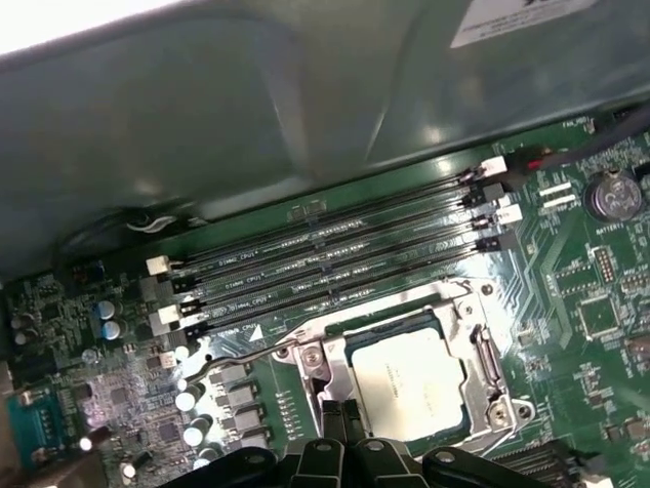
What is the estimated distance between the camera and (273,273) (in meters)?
0.178

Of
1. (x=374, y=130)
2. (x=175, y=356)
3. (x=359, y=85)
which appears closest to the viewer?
(x=359, y=85)

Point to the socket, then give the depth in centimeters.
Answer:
(500, 413), 17.0 centimeters

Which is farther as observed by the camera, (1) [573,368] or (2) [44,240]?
(1) [573,368]

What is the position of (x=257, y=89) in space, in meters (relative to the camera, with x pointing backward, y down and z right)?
(-0.081, -0.031, -0.013)

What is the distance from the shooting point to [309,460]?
100mm

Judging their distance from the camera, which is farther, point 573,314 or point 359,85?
point 573,314

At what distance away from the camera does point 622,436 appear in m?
0.176

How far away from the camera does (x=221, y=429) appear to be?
17.4cm

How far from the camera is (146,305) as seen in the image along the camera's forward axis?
0.178 meters

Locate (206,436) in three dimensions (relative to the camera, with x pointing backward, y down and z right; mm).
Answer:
(-174, 84, -52)

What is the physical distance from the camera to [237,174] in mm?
138

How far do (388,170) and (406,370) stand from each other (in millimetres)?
87

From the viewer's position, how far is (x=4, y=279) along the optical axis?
0.566 ft

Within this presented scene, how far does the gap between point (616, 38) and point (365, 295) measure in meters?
0.120

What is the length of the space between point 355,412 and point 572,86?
0.137 m

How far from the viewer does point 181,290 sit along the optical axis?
0.172 metres

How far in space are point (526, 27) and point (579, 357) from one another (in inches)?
5.93

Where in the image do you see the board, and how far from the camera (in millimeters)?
(601, 326), 178 millimeters
